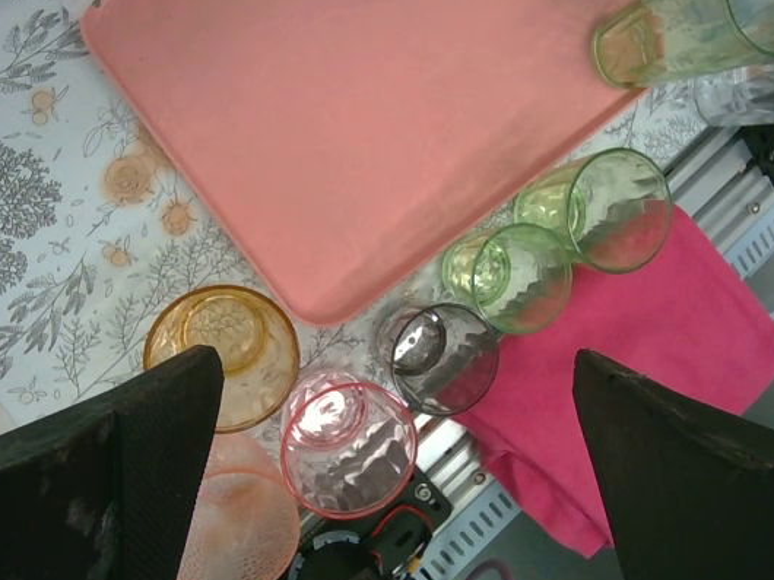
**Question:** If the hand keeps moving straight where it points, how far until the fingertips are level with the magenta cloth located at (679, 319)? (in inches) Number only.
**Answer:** 7.8

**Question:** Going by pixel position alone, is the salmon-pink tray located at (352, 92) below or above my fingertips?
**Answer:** Above

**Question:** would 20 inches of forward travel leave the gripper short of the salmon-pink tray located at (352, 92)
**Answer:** No

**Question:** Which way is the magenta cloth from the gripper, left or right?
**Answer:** right

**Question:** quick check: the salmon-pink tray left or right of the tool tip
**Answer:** left

